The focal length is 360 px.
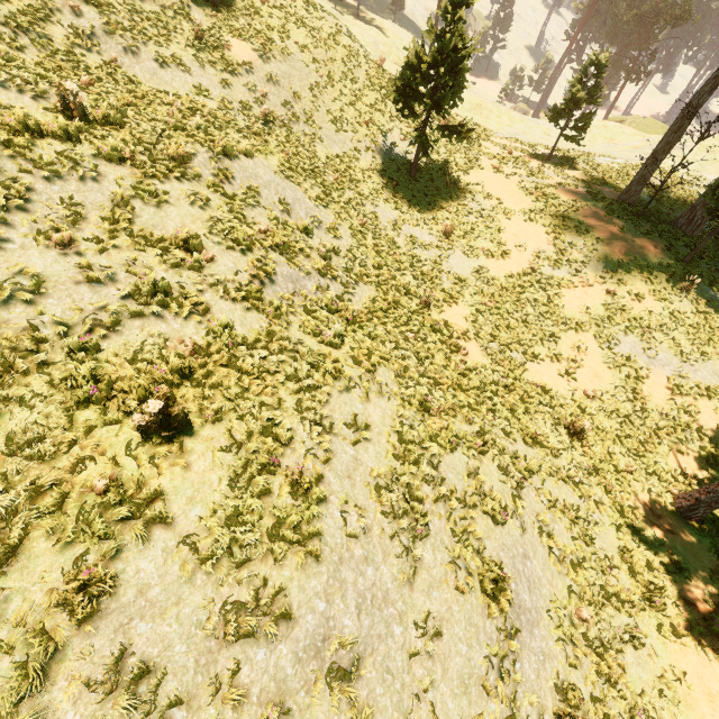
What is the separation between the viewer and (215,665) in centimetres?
426

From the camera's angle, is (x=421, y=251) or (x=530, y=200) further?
(x=530, y=200)

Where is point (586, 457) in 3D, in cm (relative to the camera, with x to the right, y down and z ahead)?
(784, 339, 1239)

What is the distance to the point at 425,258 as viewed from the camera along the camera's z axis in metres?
17.2

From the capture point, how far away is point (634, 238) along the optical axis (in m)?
18.7

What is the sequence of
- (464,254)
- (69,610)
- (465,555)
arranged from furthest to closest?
(464,254) > (465,555) > (69,610)

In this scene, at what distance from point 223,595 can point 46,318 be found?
200 inches

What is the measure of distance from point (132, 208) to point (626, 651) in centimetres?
1532

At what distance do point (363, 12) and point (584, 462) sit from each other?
6944 centimetres

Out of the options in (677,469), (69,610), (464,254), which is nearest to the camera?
(69,610)

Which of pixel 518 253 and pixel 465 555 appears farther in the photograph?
pixel 518 253

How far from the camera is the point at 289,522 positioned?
5301mm

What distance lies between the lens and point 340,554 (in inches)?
220

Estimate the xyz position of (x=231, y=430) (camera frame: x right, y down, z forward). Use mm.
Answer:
(-2110, 1181, 5949)

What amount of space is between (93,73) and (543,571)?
19.9m

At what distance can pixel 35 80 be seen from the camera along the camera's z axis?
8914 mm

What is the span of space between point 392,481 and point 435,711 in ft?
11.2

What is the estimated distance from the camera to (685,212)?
21109 mm

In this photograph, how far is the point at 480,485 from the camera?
8562 millimetres

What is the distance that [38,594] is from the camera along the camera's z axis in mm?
3740

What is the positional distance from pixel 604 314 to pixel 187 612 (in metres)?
18.3

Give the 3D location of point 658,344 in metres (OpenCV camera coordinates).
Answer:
(12.84, -0.65, 15.41)
